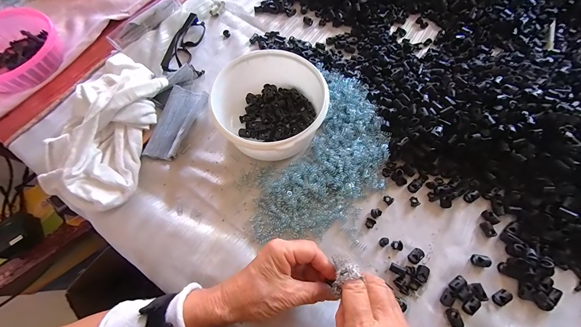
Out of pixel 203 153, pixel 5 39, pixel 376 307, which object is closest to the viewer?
pixel 376 307

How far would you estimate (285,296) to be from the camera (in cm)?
23.6

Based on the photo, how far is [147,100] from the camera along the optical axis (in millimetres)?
381

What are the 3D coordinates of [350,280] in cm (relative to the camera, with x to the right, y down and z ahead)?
(5.2, 10.2, 21.6)

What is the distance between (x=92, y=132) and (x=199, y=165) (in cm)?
15.3

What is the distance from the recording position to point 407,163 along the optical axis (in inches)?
14.17

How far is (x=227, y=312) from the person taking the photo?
0.758 feet

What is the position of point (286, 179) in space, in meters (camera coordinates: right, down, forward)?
(-0.006, 0.022, 0.353)

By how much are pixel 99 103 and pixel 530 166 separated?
1.976ft

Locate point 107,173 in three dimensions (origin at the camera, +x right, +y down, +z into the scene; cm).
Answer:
(-25.2, 1.4, 34.0)

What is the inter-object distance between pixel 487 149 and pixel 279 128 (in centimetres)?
29.1

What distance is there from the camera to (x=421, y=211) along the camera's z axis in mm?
348

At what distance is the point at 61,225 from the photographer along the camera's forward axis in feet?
2.05

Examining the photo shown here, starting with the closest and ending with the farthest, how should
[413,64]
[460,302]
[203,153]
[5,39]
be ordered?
1. [460,302]
2. [203,153]
3. [413,64]
4. [5,39]

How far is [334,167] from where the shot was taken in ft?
1.17

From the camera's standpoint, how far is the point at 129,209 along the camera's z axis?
0.35 metres

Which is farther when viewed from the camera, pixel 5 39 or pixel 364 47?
pixel 5 39

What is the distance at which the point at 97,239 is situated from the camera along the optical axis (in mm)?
644

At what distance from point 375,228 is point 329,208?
6.8 cm

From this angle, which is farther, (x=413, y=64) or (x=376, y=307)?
(x=413, y=64)

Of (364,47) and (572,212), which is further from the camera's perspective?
(364,47)

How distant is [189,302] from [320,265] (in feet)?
0.44

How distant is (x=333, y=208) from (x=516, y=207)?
0.24 m
